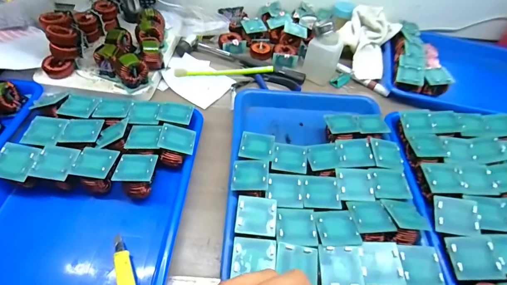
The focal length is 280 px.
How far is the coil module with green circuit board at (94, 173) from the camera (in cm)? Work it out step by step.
Edge pixels: (103, 149), (91, 192)
Real size ≈ 6.0 cm
Apparent size = √((103 - 91)² + (192 - 149)²) = 45 px
Distance = focal length · real size / apparent size = 280 · 6.0 / 45 = 37.3 cm
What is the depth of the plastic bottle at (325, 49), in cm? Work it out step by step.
Edge pixels: (331, 21), (313, 82)
Real size ≈ 12.0 cm
Apparent size = √((331 - 313)² + (82 - 21)²) = 64 px
Distance = focal length · real size / apparent size = 280 · 12.0 / 64 = 52.5 cm
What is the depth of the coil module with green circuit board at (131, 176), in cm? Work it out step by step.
Edge pixels: (111, 176), (153, 176)
Real size ≈ 5.6 cm
Apparent size = 153 - 111 = 42 px
Distance = focal length · real size / apparent size = 280 · 5.6 / 42 = 37.3 cm
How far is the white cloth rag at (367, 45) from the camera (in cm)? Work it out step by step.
Edge pixels: (370, 5), (370, 79)
Real size ≈ 15.2 cm
Apparent size = 79 - 5 = 74 px
Distance = focal length · real size / apparent size = 280 · 15.2 / 74 = 57.5 cm
